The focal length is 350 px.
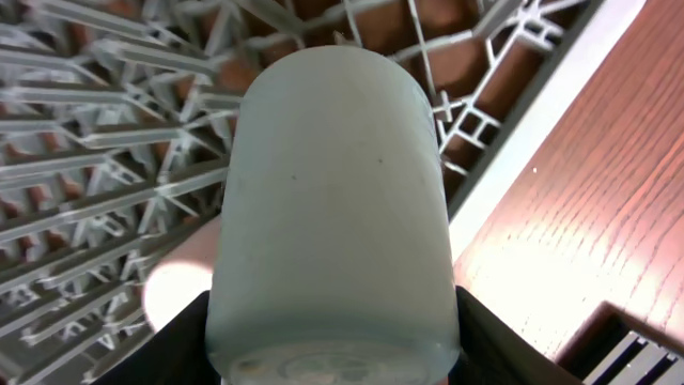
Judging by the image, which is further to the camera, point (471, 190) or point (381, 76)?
point (471, 190)

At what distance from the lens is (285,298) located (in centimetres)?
6.7

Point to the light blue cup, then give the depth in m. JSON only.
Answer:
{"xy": [332, 193], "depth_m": 0.076}

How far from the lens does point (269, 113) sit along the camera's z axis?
0.092m

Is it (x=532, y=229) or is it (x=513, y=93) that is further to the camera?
(x=532, y=229)

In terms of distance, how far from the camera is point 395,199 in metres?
0.079

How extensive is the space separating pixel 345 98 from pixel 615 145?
0.216 m

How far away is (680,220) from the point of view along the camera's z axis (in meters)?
0.218

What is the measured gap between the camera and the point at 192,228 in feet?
0.904

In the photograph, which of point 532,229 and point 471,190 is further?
point 532,229

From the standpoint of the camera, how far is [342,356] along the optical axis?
0.233 ft

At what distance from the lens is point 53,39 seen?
0.271 metres

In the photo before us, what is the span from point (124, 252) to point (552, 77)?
1.069ft

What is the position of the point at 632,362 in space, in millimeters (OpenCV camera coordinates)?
(192, 112, 226)

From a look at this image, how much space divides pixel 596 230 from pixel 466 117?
11.7 cm

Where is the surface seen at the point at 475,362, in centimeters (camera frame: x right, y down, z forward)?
(3.3, 4.1, 8.3)

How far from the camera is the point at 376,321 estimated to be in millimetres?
66

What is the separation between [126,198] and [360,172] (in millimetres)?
252
